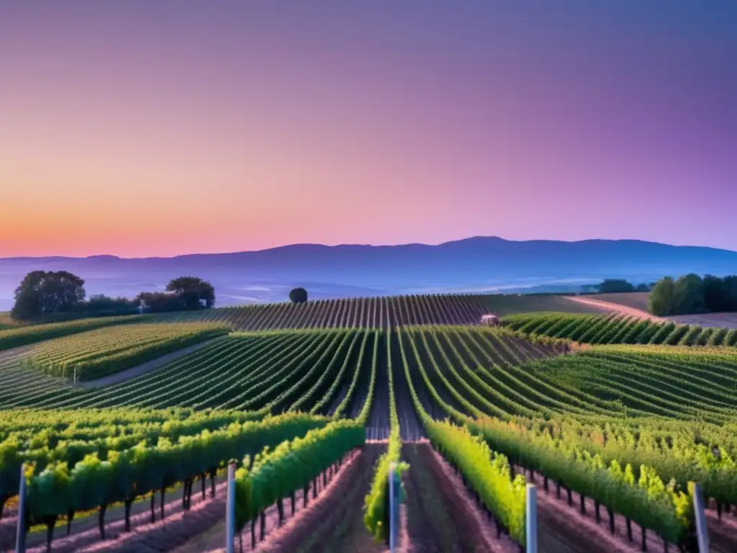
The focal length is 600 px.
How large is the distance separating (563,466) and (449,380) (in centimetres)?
2877

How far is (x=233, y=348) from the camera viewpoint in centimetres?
5219

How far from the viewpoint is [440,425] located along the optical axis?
2375 centimetres

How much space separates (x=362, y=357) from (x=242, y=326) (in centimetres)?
2601

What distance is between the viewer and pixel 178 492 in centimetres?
1633

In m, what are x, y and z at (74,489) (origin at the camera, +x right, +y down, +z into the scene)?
(-5.25, 3.80, 10.72)

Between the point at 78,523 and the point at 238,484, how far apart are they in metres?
5.04

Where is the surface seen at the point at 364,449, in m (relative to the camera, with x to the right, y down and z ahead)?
(-0.16, 7.10, 24.61)

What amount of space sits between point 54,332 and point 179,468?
61.1m

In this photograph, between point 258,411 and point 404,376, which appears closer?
point 258,411

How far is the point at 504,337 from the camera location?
185ft

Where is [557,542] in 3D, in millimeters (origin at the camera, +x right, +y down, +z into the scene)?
(3657, 5147, 11609)

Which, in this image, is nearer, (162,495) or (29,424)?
(162,495)

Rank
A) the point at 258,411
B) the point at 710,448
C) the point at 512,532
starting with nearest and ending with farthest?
the point at 512,532
the point at 710,448
the point at 258,411

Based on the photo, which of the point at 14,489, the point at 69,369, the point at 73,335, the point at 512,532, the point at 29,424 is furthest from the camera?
the point at 73,335

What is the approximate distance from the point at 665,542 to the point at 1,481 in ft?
40.5

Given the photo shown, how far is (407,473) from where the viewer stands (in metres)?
17.2

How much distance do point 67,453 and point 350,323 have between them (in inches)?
2184

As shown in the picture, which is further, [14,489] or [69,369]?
[69,369]

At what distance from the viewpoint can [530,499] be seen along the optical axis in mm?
7941

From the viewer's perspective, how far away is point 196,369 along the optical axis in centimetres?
4497

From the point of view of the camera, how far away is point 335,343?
5534 cm

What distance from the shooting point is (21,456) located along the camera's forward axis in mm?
12539
